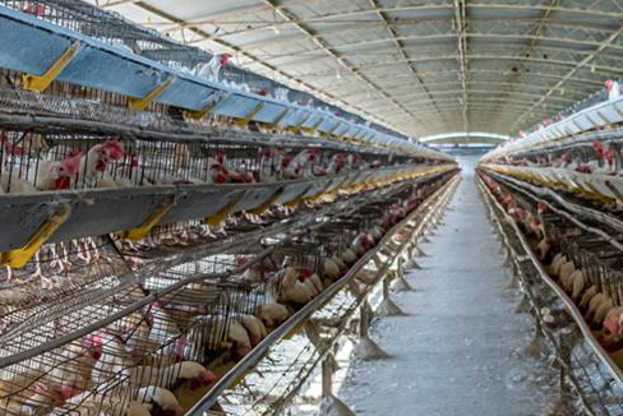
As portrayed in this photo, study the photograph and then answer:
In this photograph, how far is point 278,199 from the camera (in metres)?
7.45

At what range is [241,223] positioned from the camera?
894 centimetres

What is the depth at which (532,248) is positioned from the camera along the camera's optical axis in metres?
8.75

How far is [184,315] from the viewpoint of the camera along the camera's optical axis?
15.0ft

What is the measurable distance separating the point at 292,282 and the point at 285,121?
18.0 feet

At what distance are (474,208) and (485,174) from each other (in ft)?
37.7

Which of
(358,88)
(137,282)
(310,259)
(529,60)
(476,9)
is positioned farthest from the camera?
(358,88)

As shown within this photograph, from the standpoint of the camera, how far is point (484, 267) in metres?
11.6

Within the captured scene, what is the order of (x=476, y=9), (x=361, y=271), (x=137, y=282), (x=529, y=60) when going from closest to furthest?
(x=137, y=282) < (x=361, y=271) < (x=476, y=9) < (x=529, y=60)

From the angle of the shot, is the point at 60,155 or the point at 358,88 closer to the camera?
the point at 60,155

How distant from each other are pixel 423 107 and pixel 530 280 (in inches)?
952

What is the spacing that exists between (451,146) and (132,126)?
50.5 m

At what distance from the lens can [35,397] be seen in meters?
3.46

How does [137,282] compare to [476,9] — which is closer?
[137,282]

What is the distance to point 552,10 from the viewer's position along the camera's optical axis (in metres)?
14.1

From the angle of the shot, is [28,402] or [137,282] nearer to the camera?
[28,402]

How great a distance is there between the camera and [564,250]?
7.77 meters

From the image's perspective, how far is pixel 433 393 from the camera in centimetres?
559

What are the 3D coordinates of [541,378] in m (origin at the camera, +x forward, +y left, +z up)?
(5.73, -1.71, -1.26)

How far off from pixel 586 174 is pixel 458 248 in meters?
6.16

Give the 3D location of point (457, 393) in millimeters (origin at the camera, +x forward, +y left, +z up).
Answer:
(5537, -1033, -1315)

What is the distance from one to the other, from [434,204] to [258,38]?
7.83m

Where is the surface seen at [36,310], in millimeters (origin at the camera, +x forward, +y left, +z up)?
(4153, 1324, -516)
